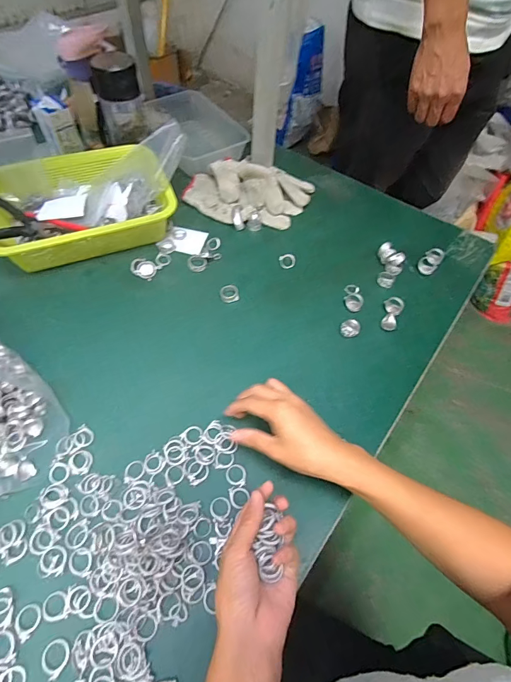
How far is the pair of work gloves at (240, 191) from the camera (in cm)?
66.8
